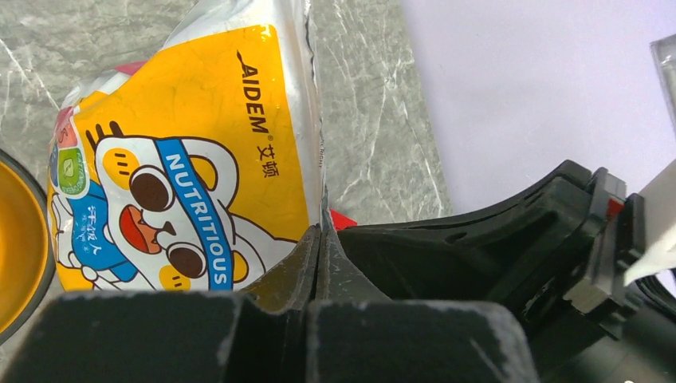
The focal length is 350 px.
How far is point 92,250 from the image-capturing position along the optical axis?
208 millimetres

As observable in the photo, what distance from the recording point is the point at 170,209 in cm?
18.2

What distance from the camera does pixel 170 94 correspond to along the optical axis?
0.160 metres

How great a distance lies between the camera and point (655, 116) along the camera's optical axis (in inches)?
16.96

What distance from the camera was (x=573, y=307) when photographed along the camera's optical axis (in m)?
0.103

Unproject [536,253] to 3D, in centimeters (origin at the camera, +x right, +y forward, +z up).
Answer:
(7.0, 12.0, -2.1)

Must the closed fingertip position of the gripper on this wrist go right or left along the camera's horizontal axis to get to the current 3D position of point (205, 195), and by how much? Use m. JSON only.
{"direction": "left", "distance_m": 0.060}

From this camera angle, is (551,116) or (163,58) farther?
(551,116)

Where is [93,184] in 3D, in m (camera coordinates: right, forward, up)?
(-0.136, 0.190, 0.005)

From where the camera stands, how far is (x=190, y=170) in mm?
169

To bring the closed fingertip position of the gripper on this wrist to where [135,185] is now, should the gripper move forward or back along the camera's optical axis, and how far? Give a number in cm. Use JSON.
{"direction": "forward", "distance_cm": 3.3}

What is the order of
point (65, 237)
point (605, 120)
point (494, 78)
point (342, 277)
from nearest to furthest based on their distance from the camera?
point (342, 277) → point (65, 237) → point (605, 120) → point (494, 78)

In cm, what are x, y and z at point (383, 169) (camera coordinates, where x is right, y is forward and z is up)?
(7.7, 56.3, 4.0)

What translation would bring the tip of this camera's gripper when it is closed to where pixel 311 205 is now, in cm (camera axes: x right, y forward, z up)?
(-0.6, 0.8, 1.2)

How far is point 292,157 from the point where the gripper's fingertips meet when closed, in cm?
3.7

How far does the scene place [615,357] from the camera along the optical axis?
0.107 meters

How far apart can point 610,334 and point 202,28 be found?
0.183 metres

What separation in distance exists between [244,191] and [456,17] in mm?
559

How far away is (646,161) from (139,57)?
0.636 metres

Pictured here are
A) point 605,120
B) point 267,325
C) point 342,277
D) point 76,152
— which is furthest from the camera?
point 605,120

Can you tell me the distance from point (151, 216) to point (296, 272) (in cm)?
13.1

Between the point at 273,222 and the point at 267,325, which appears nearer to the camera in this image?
the point at 267,325

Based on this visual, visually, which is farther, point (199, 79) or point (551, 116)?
point (551, 116)

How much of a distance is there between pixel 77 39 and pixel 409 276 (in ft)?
1.262

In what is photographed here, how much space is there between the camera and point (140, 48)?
36.4 cm

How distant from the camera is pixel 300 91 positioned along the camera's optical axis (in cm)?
14.4

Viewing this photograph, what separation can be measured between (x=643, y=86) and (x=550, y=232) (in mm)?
470
